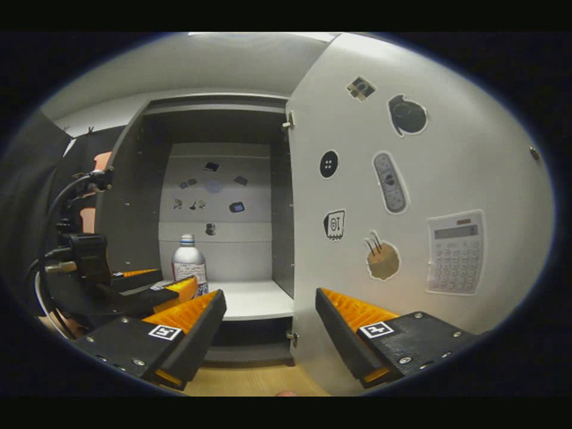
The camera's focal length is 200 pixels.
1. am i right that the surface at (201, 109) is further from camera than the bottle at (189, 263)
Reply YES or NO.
YES
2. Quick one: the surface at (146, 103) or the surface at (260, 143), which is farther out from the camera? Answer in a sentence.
Between the surface at (260, 143) and the surface at (146, 103), the greater distance from the camera belongs to the surface at (260, 143).
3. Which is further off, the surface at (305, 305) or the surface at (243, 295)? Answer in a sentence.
When the surface at (305, 305) and the surface at (243, 295) are compared by camera distance, the farther is the surface at (243, 295).
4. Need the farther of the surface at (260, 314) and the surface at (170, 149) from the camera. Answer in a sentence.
Measured from the camera, the farther of the surface at (260, 314) and the surface at (170, 149) is the surface at (170, 149).
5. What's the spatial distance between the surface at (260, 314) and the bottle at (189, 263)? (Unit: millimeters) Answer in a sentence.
The direct distance between the surface at (260, 314) and the bottle at (189, 263) works out to 85 mm.
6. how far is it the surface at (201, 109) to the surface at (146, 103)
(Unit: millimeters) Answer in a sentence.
The 3D distance between the surface at (201, 109) and the surface at (146, 103) comes to 78 mm.
